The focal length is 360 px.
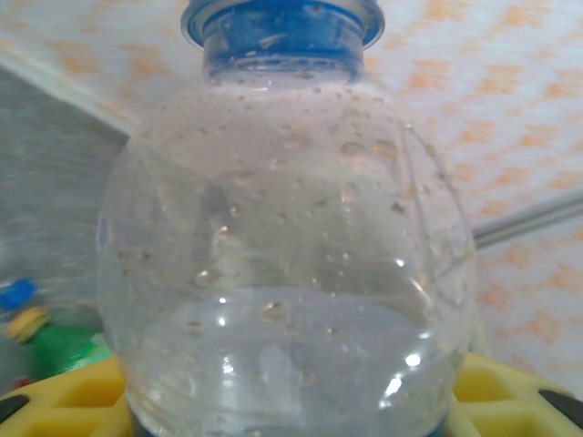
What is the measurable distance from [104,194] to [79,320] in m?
0.16

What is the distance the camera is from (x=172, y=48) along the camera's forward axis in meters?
0.46

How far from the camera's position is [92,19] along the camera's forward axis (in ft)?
1.41

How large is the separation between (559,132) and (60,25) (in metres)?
0.71

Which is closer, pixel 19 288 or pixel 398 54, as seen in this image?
pixel 19 288

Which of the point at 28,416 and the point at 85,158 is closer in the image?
the point at 28,416

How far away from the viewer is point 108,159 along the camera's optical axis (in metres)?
0.49

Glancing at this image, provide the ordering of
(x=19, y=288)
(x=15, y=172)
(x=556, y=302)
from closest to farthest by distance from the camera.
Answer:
(x=19, y=288) < (x=15, y=172) < (x=556, y=302)

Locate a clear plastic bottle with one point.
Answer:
(287, 264)

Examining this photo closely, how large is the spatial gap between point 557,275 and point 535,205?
13.8 centimetres

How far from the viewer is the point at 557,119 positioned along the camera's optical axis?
20.78 inches

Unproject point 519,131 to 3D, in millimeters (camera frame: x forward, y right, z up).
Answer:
(549, 360, 136)

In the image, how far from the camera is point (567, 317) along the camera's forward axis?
614 mm

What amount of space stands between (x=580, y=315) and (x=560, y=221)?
177 millimetres

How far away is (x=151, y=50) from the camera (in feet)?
1.52

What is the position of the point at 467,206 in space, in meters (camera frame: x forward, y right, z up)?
(0.708, 0.359, 0.026)

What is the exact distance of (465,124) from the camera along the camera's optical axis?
54.4 centimetres

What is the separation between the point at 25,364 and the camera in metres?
0.34
